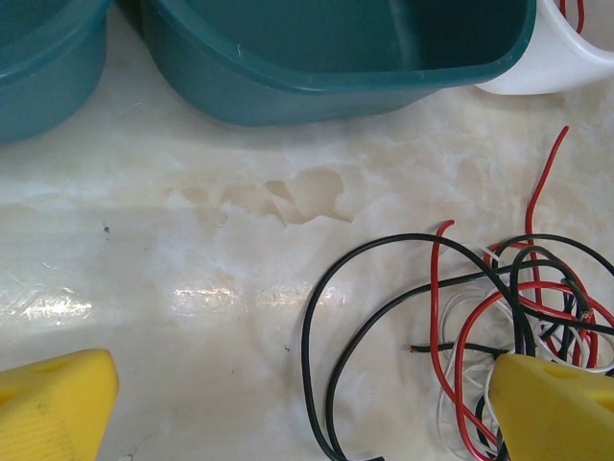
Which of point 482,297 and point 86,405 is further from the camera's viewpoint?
point 482,297

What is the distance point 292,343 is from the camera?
0.543 feet

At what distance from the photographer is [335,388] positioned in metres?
0.169

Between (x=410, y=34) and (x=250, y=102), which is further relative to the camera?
(x=410, y=34)

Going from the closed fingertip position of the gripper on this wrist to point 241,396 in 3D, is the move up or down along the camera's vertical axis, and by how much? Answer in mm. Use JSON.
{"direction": "down", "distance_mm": 32}

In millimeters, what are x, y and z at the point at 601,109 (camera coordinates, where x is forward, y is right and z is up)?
(291, 234, 96)

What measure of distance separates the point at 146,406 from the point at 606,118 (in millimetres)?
368

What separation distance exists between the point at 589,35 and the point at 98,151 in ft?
1.196

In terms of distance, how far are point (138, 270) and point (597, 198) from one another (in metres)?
0.311

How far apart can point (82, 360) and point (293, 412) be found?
102mm

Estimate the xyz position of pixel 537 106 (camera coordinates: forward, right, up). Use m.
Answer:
(0.259, 0.164, 0.088)

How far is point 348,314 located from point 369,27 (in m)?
0.150

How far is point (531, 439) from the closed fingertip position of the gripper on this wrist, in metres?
0.051

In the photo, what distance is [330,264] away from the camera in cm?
17.8

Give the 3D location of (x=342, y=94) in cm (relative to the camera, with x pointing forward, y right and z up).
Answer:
(11.5, 1.3, 4.2)

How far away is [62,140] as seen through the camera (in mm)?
139

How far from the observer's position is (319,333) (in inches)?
6.75

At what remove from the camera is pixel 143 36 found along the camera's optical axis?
156mm

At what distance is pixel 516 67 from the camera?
199 millimetres

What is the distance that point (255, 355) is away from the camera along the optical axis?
0.158 meters

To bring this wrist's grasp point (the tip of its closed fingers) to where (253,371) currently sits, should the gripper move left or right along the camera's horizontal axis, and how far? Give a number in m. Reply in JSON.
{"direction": "left", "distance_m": 0.020}

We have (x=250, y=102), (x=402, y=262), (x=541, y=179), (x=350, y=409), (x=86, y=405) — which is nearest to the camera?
(x=86, y=405)

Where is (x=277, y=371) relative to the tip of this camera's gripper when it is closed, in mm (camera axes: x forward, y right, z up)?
(67, -11, -24)

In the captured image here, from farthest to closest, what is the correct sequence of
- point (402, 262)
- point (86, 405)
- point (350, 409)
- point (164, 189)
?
point (402, 262) → point (350, 409) → point (164, 189) → point (86, 405)

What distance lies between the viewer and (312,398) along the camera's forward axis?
162 mm

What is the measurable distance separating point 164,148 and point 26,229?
57mm
